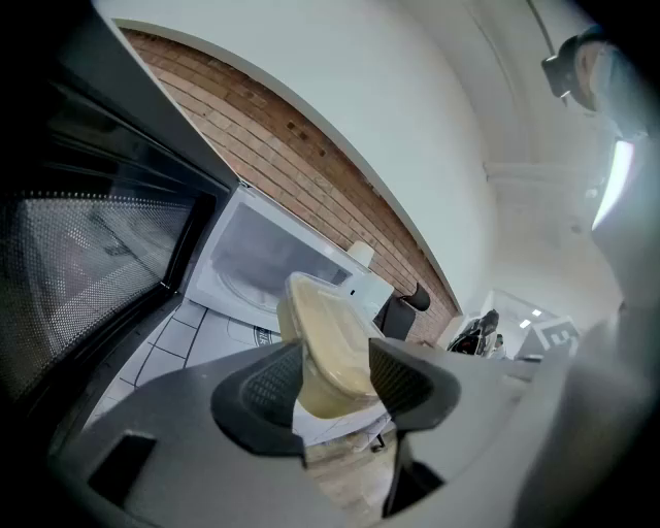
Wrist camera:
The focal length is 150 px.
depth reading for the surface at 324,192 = 0.73 m
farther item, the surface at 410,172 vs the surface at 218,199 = the surface at 410,172
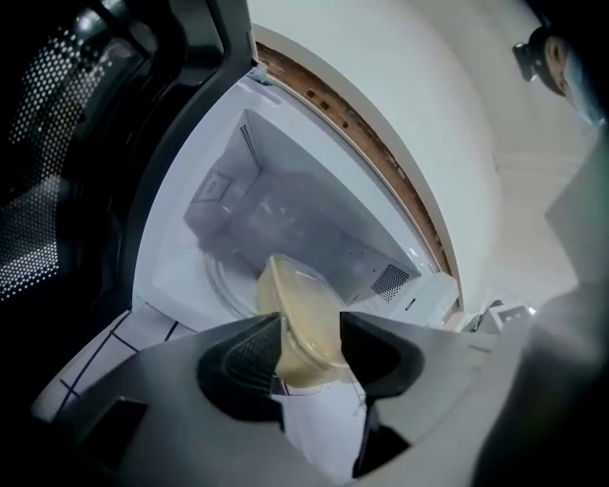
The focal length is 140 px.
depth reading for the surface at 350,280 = 0.29 m
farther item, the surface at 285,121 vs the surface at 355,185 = the surface at 355,185
